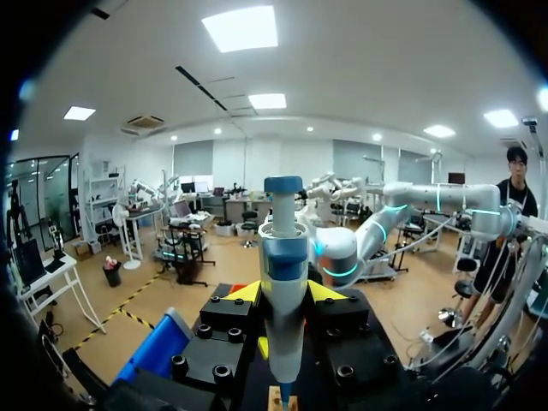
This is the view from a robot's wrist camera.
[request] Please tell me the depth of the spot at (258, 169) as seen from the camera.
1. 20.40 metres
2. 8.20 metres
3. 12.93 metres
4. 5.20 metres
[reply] 4
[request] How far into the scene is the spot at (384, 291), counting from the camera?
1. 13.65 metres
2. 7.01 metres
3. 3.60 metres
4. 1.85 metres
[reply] 4
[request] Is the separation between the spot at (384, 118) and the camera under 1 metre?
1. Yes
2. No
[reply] 2
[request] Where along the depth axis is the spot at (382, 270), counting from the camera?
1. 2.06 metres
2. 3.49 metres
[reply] 1
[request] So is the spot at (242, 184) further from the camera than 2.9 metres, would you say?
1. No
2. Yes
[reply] 2
